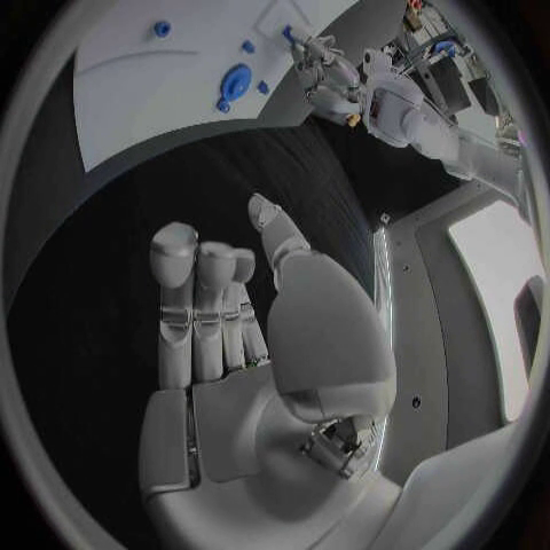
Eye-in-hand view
Q1. distance from camera to the spot at pixel (350, 264)?
A1. The photo places the spot at pixel (350, 264) at a depth of 1.49 m.

Q2. Determine whether the spot at pixel (384, 167) or the spot at pixel (364, 187) is closer to the camera.
A2. The nearer to the camera, of the spot at pixel (384, 167) and the spot at pixel (364, 187), is the spot at pixel (384, 167).

Q3. I want to know how far the spot at pixel (339, 195) is from the camera.
A3. The distance from the camera to the spot at pixel (339, 195) comes out to 1.77 m.

Q4. which is deeper the spot at pixel (314, 218) or the spot at pixel (352, 201)
A4. Comparing the spot at pixel (352, 201) and the spot at pixel (314, 218), the more distant object is the spot at pixel (352, 201).

